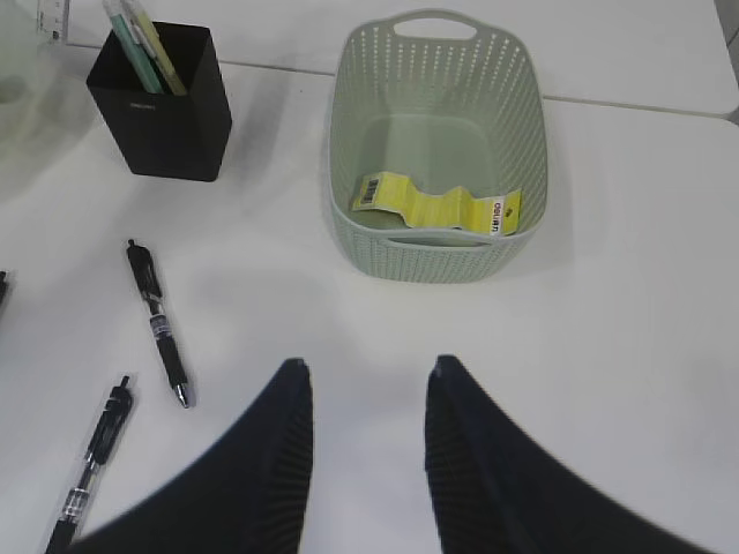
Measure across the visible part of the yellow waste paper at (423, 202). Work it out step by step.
Real span ≈ 12.9 cm
Opposite edges: (360, 193), (517, 216)
Apparent span = √((517 - 360)² + (216 - 193)²) = 159 px
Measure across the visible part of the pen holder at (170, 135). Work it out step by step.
Real span ≈ 9.6 cm
Opposite edges: (105, 120), (224, 91)
Apparent span = √((224 - 105)² + (120 - 91)²) = 122 px
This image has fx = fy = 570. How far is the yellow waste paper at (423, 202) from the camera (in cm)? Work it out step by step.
Distance = focal length · real span / apparent span = 570 · 12.9 / 159 = 46.2 cm
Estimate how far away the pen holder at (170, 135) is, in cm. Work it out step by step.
Distance = focal length · real span / apparent span = 570 · 9.6 / 122 = 44.9 cm
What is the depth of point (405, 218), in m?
0.461
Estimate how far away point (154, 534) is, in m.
0.062
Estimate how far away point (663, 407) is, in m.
0.401
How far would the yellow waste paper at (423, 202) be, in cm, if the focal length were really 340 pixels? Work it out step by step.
Distance = focal length · real span / apparent span = 340 · 12.9 / 159 = 27.6 cm
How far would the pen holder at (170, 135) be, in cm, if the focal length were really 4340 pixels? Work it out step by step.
Distance = focal length · real span / apparent span = 4340 · 9.6 / 122 = 341.5 cm
